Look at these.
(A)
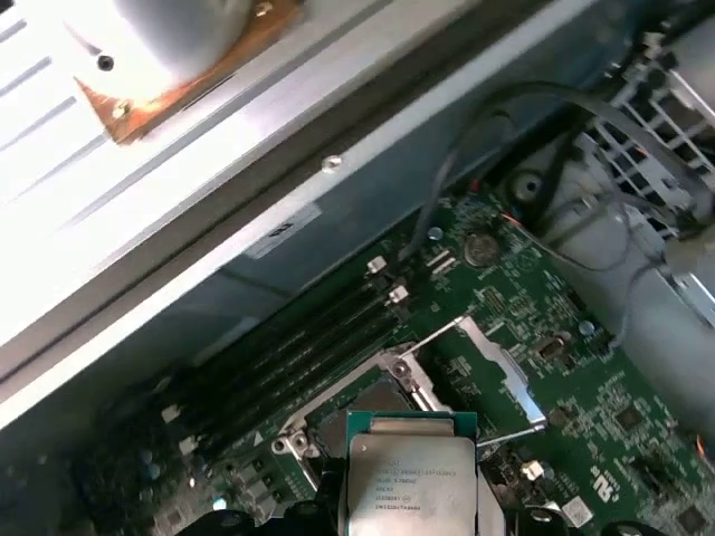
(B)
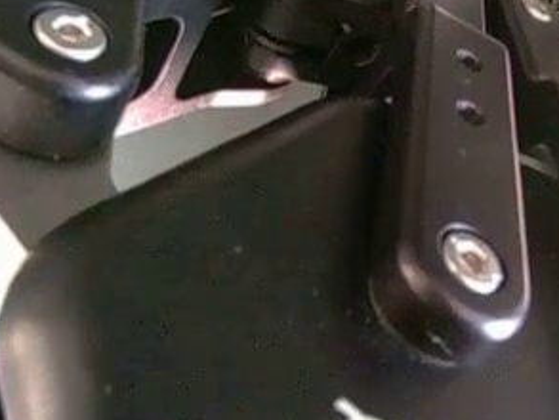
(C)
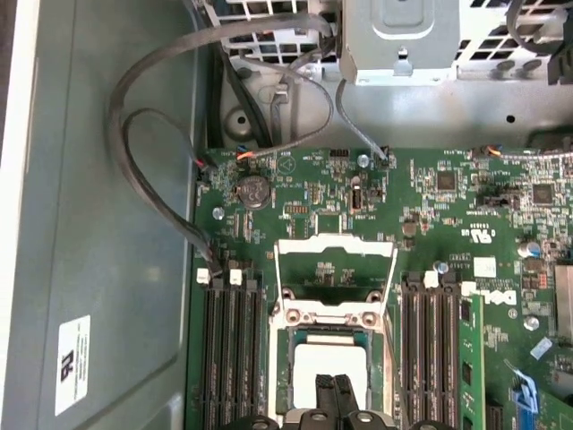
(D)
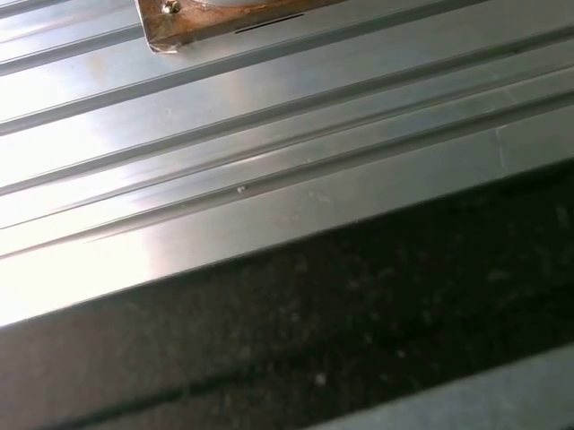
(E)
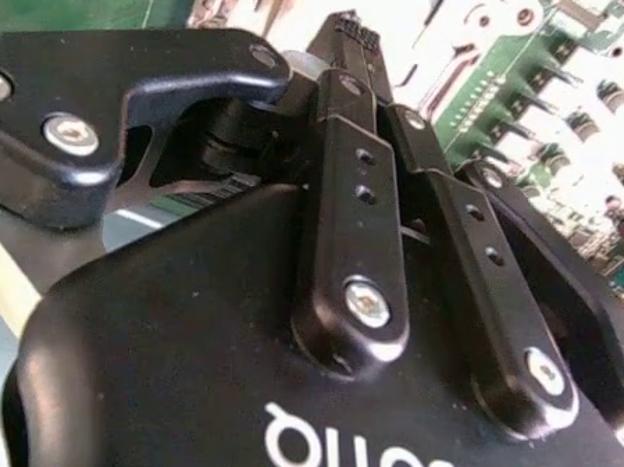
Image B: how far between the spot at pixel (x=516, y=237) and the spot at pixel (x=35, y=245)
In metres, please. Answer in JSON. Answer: {"estimate_m": 0.041}
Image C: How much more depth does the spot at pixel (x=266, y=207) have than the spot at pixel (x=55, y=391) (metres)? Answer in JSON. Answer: {"estimate_m": 0.117}
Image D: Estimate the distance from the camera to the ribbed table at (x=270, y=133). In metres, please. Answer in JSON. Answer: {"estimate_m": 0.210}
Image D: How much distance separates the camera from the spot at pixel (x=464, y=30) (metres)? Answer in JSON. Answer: {"estimate_m": 0.218}
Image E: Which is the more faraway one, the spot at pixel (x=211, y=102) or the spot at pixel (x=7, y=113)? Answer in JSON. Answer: {"estimate": "spot at pixel (x=211, y=102)"}
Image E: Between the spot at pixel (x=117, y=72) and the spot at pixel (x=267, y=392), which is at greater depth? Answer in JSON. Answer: {"estimate": "spot at pixel (x=117, y=72)"}
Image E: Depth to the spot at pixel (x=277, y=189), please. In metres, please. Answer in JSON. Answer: {"estimate_m": 0.086}
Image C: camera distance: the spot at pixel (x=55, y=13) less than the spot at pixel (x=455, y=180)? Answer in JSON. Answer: {"estimate": true}
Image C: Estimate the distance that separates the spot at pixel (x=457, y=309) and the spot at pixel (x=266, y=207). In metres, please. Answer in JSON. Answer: {"estimate_m": 0.132}
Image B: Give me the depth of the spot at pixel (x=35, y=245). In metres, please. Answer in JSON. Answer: {"estimate_m": 0.066}
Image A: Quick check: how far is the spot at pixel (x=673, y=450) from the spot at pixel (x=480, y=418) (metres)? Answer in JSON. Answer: {"estimate_m": 0.105}
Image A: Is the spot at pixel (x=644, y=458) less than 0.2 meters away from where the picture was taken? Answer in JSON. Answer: {"estimate": false}
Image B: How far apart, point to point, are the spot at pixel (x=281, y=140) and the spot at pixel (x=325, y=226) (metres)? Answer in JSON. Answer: {"estimate_m": 0.011}
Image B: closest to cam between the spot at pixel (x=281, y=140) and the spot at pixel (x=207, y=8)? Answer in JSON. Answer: {"estimate": "spot at pixel (x=281, y=140)"}
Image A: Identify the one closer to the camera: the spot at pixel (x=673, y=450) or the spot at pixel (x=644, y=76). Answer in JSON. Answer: {"estimate": "spot at pixel (x=644, y=76)"}
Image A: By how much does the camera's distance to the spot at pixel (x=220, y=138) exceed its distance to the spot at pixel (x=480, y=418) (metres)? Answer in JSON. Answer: {"estimate_m": 0.059}
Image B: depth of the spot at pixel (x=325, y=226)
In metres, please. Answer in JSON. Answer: {"estimate_m": 0.068}
